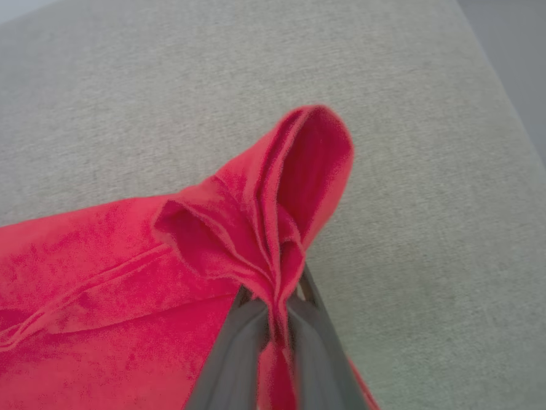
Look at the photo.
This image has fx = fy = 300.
How far does point (5, 145) lie from the point of view of this shot? A rough figure will do.
Its depth is about 0.25 m.
How far does point (66, 167) lie from the point of view of this shot? A rough figure will do.
Its depth is about 0.23 m.
How far does point (169, 156) lie from the point of view of this shot? A rough figure will do.
Its depth is about 0.23 m.
How far does point (22, 118) lie from the point of view of this shot? A rough figure will do.
Its depth is about 0.26 m.
How far does point (337, 269) lie from the point of view of this shot? A rough figure will do.
Its depth is about 0.19 m.
How far does point (254, 132) lie from the point of view of this shot? A rough figure will do.
Its depth is about 0.23 m.
depth of point (384, 6)
A rough figure will do.
I'd say 0.24 m.
